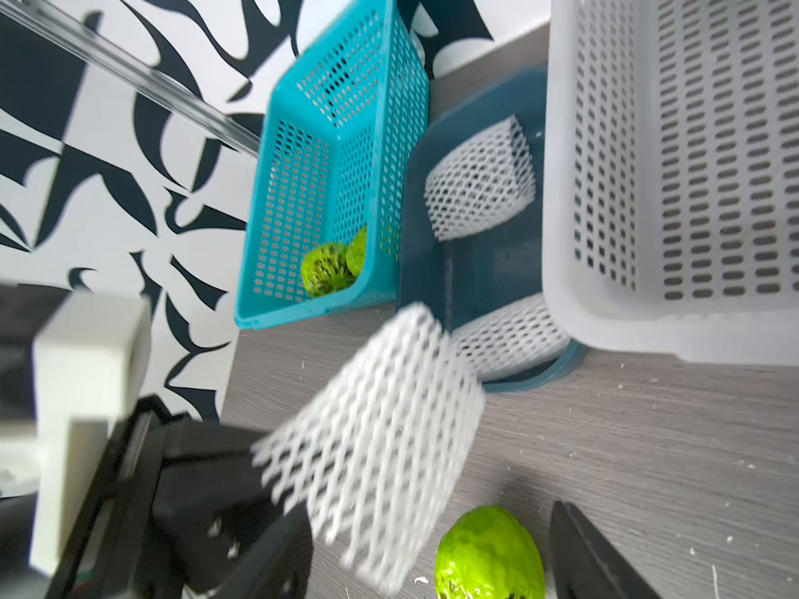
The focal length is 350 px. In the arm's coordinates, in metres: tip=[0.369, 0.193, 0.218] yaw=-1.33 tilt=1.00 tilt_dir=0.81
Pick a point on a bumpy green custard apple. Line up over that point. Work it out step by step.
Bumpy green custard apple: pixel (490, 572)
Where the gripper would land: (628, 477)
Gap right in the picture: about -0.073 m
Gap up in the picture: about -0.053 m
Picture right, in the arm's axes = (cos(yaw), sin(yaw)) = (cos(-1.33), sin(-1.33)) = (0.238, -0.971)
Picture up, in the arm's axes = (-sin(yaw), cos(yaw)) = (0.971, 0.238)
Move = gap right * picture right + gap up * picture up = -0.073 * (0.238, -0.971) + (-0.053) * (0.971, 0.238) = (-0.069, 0.058) m
New position = tip + move = (0.369, 0.193) + (-0.069, 0.058) = (0.300, 0.251) m
Distance to move = sqrt((-0.069)^2 + 0.058^2) = 0.090 m
Lined up already (within 0.02 m)? 0.090 >= 0.02, so no
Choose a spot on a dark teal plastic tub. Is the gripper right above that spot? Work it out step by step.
Dark teal plastic tub: pixel (472, 274)
Where the gripper would land: (628, 477)
Gap right in the picture: about -0.114 m
Gap up in the picture: about 0.170 m
Picture right, in the arm's axes = (cos(yaw), sin(yaw)) = (cos(-1.33), sin(-1.33)) = (0.238, -0.971)
Picture up, in the arm's axes = (-sin(yaw), cos(yaw)) = (0.971, 0.238)
Move = gap right * picture right + gap up * picture up = -0.114 * (0.238, -0.971) + 0.170 * (0.971, 0.238) = (0.138, 0.151) m
New position = tip + move = (0.369, 0.193) + (0.138, 0.151) = (0.507, 0.344) m
Distance to move = sqrt(0.138^2 + 0.151^2) = 0.205 m
Lined up (within 0.02 m)? 0.205 >= 0.02, so no
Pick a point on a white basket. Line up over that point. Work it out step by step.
White basket: pixel (753, 156)
Where the gripper would land: (628, 477)
Gap right in the picture: about 0.104 m
Gap up in the picture: about 0.185 m
Picture right, in the arm's axes = (cos(yaw), sin(yaw)) = (cos(-1.33), sin(-1.33)) = (0.238, -0.971)
Picture up, in the arm's axes = (-sin(yaw), cos(yaw)) = (0.971, 0.238)
Move = gap right * picture right + gap up * picture up = 0.104 * (0.238, -0.971) + 0.185 * (0.971, 0.238) = (0.204, -0.057) m
New position = tip + move = (0.369, 0.193) + (0.204, -0.057) = (0.573, 0.136) m
Distance to move = sqrt(0.204^2 + (-0.057)^2) = 0.212 m
Lined up already (within 0.02 m)? 0.212 >= 0.02, so no
